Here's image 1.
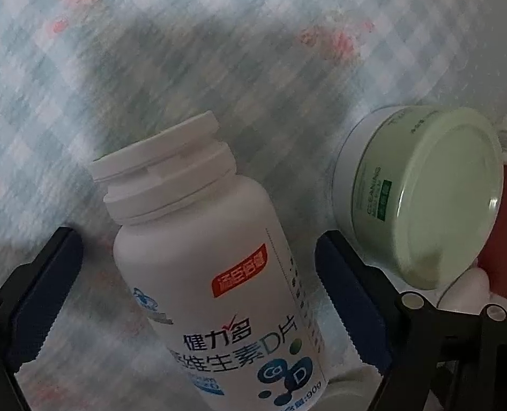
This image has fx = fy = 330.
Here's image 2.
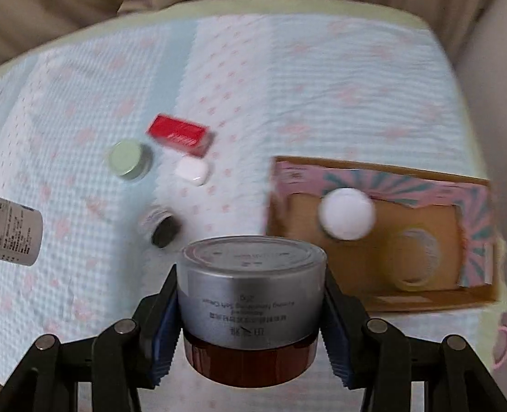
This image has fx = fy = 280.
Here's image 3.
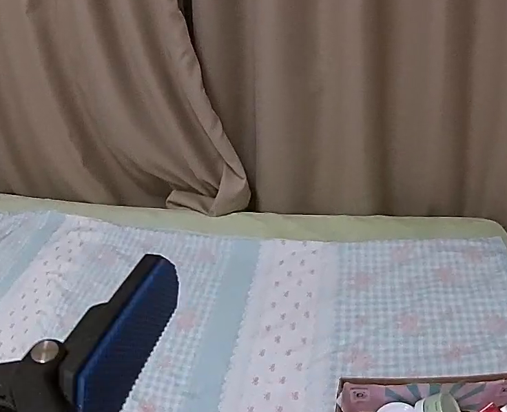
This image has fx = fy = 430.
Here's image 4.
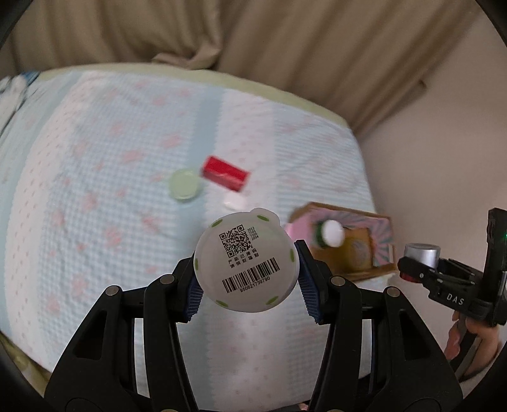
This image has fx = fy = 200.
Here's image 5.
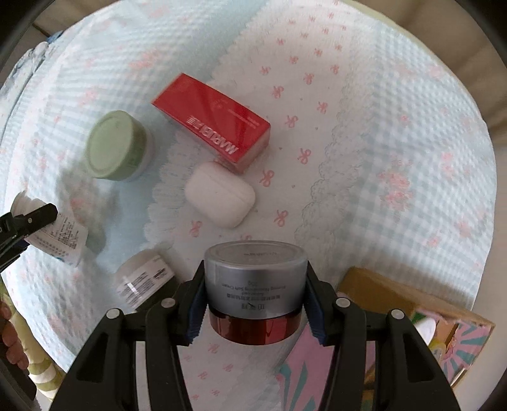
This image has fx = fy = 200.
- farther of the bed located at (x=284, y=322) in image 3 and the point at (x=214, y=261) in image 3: the point at (x=214, y=261) in image 3
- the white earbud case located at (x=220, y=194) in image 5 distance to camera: 165 millimeters
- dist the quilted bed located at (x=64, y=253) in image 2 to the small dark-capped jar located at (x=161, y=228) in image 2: 212 millimeters
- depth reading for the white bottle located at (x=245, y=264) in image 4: 82 millimeters
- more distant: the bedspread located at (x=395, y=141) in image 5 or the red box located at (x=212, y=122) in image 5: the bedspread
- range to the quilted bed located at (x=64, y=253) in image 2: 415 millimeters
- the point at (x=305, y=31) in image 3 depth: 864 millimeters
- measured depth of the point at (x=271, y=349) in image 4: 342 millimeters
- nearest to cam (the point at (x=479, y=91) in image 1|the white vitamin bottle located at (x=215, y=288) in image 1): the white vitamin bottle located at (x=215, y=288) in image 1
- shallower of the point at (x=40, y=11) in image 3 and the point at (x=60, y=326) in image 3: the point at (x=60, y=326) in image 3
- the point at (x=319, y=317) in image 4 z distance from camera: 68 millimeters
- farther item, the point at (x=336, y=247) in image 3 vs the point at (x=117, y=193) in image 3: the point at (x=117, y=193) in image 3
